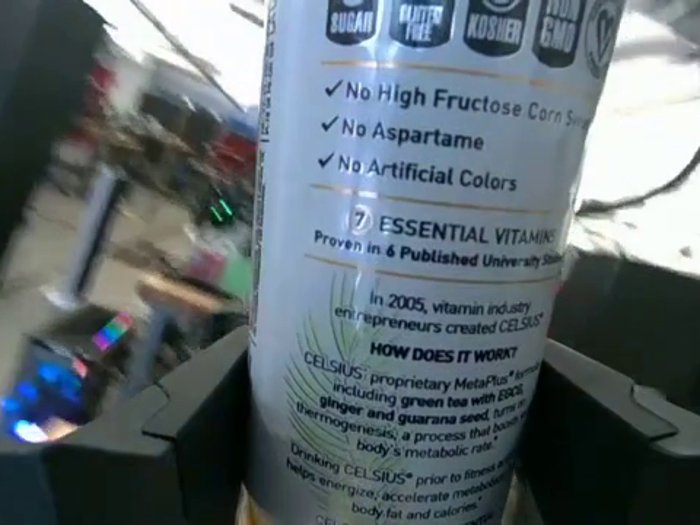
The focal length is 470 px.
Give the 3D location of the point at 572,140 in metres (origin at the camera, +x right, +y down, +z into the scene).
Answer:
(0.031, -0.017, 0.066)

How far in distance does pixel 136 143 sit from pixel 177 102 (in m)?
0.570

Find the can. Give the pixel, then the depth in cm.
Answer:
(420,248), 6.3 cm

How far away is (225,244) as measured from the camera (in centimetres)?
196.7

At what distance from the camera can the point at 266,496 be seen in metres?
0.079

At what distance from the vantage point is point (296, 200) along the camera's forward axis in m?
0.067

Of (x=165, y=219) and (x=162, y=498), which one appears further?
(x=165, y=219)

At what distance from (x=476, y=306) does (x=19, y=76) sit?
108.21 inches

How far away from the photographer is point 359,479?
7.0 cm

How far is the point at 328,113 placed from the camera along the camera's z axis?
0.208ft

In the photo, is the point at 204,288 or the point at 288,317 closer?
the point at 288,317

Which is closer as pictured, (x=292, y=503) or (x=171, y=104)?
(x=292, y=503)

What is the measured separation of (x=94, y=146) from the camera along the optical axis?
14.939 ft

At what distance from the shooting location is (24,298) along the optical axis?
288.3 centimetres

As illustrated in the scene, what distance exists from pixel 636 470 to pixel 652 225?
4698 millimetres

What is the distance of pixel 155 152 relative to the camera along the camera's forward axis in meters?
4.668

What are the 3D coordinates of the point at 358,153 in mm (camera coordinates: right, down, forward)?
(1, -14, 63)

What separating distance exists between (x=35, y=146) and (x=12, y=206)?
1.200 feet
